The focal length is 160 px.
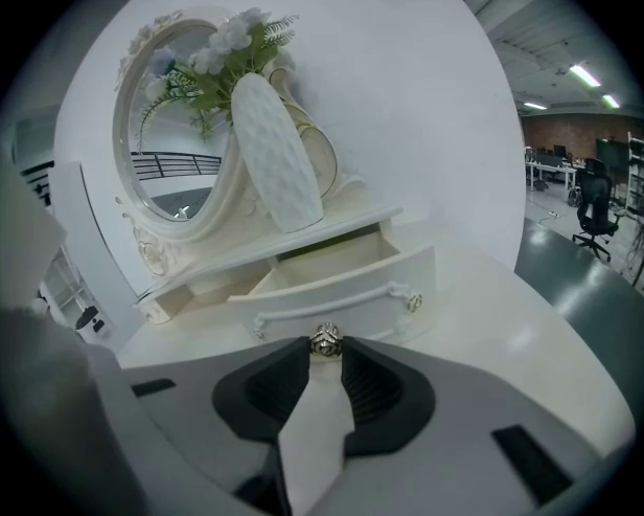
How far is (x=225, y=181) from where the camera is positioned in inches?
9.69

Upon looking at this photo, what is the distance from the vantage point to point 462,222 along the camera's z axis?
272mm

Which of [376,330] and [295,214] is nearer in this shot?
[376,330]

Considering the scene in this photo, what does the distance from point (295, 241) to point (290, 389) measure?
0.422ft

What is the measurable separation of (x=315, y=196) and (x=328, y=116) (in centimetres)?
18.6

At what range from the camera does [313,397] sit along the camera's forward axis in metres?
0.112

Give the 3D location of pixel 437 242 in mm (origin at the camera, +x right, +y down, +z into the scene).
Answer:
(196, -27, 231)

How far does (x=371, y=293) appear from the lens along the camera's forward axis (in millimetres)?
107

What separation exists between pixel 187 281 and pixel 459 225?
21.55 inches

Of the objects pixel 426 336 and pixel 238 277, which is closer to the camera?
pixel 426 336

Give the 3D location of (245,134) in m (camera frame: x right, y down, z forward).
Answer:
(-0.082, -0.131, 0.132)

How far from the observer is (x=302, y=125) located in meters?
0.206

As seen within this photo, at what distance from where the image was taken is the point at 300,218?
0.575ft

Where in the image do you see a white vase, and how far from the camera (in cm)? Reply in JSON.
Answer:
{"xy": [276, 156], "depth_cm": 14.1}

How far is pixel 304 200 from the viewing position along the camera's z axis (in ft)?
0.549

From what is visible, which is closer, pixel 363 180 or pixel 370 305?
pixel 370 305

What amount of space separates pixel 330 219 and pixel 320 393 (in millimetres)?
178

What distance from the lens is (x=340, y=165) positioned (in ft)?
0.784
